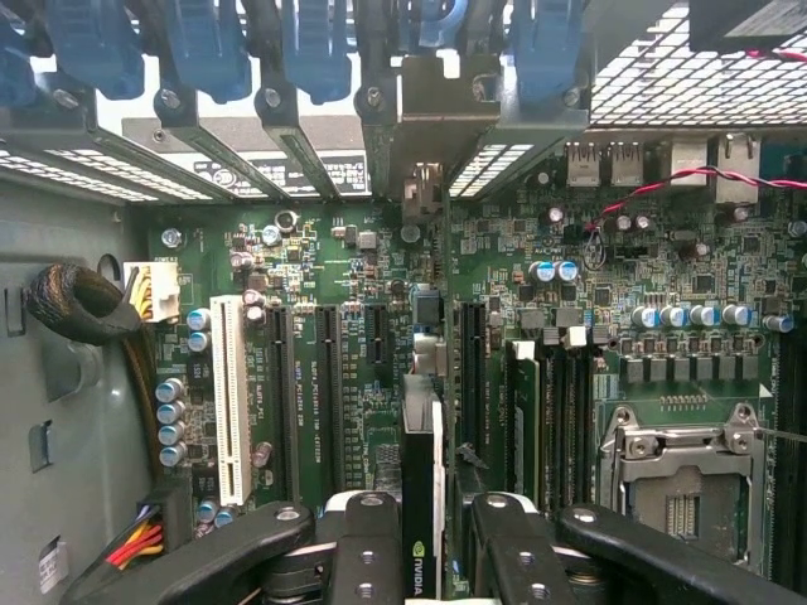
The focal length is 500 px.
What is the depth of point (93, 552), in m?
0.177
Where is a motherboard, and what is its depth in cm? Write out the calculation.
Position in the image: (595, 349)
Edges: (158, 398), (777, 357)
Apparent size = √((777 − 158)² + (398 − 357)²) = 620 px
Actual size ≈ 27.1 cm
Depth = focal length × actual size ÷ apparent size = 500 × 27.1 ÷ 620 = 21.9 cm
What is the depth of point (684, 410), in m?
0.221
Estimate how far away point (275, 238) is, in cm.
20.8
